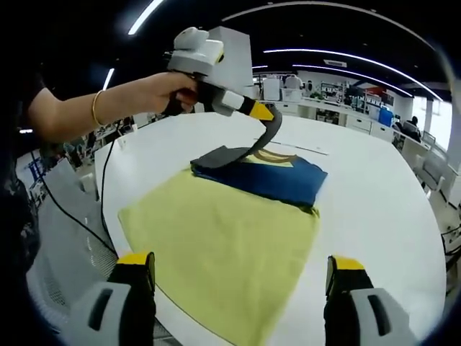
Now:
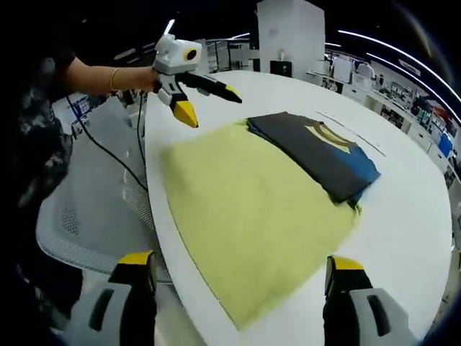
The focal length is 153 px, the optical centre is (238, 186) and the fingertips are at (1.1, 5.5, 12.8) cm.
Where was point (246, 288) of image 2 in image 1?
[239, 318]
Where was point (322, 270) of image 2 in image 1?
[308, 276]
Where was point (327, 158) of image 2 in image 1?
[273, 178]
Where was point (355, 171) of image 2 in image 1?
[303, 180]
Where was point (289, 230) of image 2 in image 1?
[257, 253]
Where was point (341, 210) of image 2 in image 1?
[300, 219]
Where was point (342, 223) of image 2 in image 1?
[305, 230]
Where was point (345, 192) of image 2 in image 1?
[299, 201]
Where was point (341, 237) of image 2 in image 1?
[308, 243]
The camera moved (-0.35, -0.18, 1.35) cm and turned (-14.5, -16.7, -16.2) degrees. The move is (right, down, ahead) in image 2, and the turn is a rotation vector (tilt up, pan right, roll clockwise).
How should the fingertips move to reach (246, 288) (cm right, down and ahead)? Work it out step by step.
Match in image 1: (239, 318)
Lens distortion: too large to triangulate
Depth by eye ≈ 14.2 cm
Right of the camera ≈ 0.9 cm
Down from the camera ≈ 11.3 cm
From the fingertips = (right, down, depth) - fingertips = (0.9, 11.3, 14.2) - (1.1, 5.5, 12.8) = (-0.2, 5.8, 1.4) cm
Is that point where the fingertips would close? no
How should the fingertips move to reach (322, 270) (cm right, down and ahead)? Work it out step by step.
Match in image 1: (308, 276)
Lens distortion: too large to triangulate
Depth by eye ≈ 14.5 cm
Right of the camera ≈ 10.3 cm
Down from the camera ≈ 10.3 cm
From the fingertips = (right, down, depth) - fingertips = (10.3, 10.3, 14.5) - (1.1, 5.5, 12.8) = (9.2, 4.8, 1.7) cm
Is that point where the fingertips would close? no
